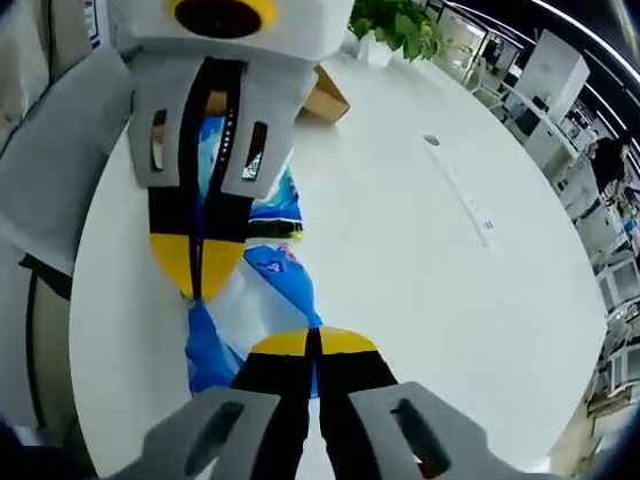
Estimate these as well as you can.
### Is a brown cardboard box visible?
yes

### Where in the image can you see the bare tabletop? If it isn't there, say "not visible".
(426, 295)

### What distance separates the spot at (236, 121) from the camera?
8.7 cm

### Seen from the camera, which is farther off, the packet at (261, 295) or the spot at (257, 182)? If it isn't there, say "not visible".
the packet at (261, 295)

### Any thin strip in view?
yes

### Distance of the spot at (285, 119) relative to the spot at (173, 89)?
4.9 cm

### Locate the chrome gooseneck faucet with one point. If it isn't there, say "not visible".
not visible

